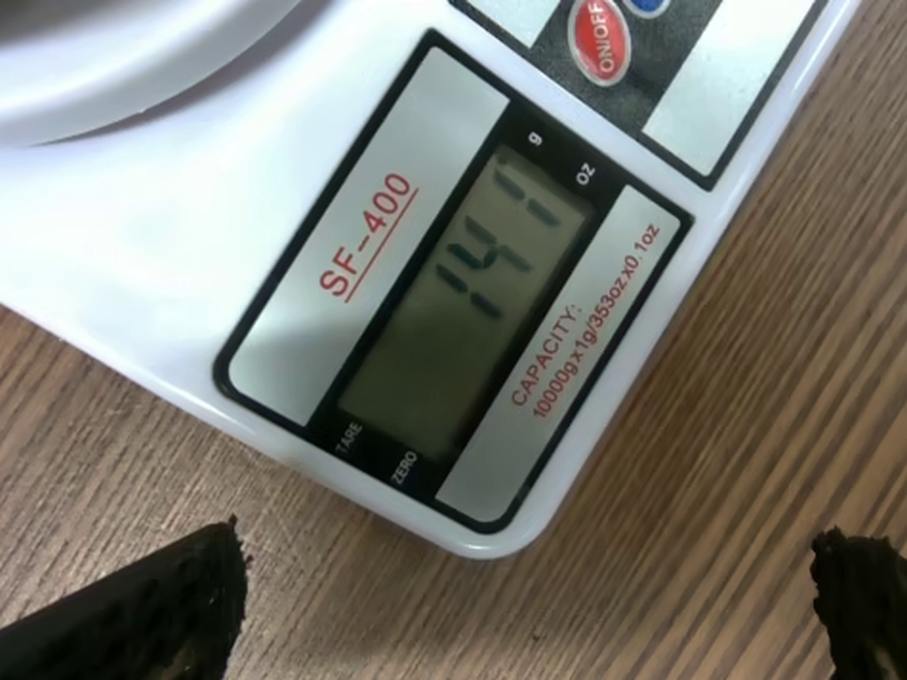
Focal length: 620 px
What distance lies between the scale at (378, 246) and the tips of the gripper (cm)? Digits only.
5.7
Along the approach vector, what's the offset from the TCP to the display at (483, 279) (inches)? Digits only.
1.1
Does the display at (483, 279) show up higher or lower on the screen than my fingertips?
higher
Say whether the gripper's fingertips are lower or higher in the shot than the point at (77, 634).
higher
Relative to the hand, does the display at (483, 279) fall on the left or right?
left
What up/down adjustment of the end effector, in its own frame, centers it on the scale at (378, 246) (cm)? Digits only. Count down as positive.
-4.2
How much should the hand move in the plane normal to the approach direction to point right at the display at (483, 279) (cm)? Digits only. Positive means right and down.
[-1.0, -3.6]
